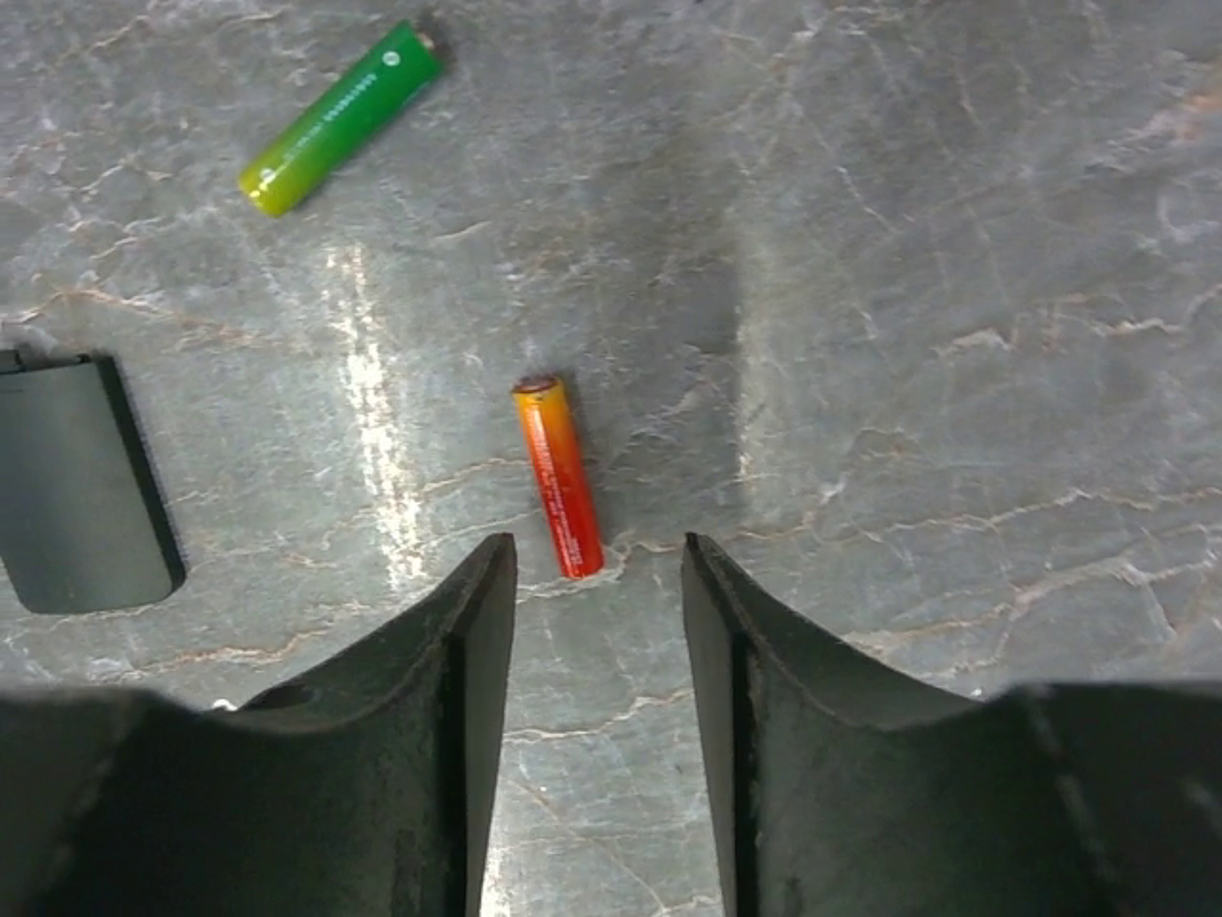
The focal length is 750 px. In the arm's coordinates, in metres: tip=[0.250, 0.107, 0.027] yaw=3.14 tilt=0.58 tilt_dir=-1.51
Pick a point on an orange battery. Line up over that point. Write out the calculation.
Orange battery: pixel (541, 400)
Going straight down, the gripper lands at: (598, 529)
Offset right in the image ≈ -0.011 m
Offset up in the image ≈ 0.028 m
Image right, in the arm's axes = (cos(yaw), sin(yaw)) = (cos(3.14), sin(3.14)) = (-1.000, 0.002)
Image up, in the arm's axes = (-sin(yaw), cos(yaw)) = (-0.002, -1.000)
Move = offset right · image right + offset up · image up = -0.011 · (-1.000, 0.002) + 0.028 · (-0.002, -1.000) = (0.011, -0.028) m
Target = tip + move = (0.250, 0.107) + (0.011, -0.028) = (0.261, 0.079) m
Distance to move = √(0.011² + (-0.028)²) = 0.030 m
Lined up before the move (within 0.02 m)? 0.030 ≥ 0.02, so no
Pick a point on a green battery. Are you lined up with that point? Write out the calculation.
Green battery: pixel (401, 65)
Going straight down, the gripper lands at: (598, 529)
Offset right in the image ≈ -0.033 m
Offset up in the image ≈ 0.089 m
Image right, in the arm's axes = (cos(yaw), sin(yaw)) = (cos(3.14), sin(3.14)) = (-1.000, 0.002)
Image up, in the arm's axes = (-sin(yaw), cos(yaw)) = (-0.002, -1.000)
Move = offset right · image right + offset up · image up = -0.033 · (-1.000, 0.002) + 0.089 · (-0.002, -1.000) = (0.033, -0.089) m
Target = tip + move = (0.250, 0.107) + (0.033, -0.089) = (0.283, 0.018) m
Distance to move = √(0.033² + (-0.089)²) = 0.095 m
Lined up (within 0.02 m)? 0.095 ≥ 0.02, so no
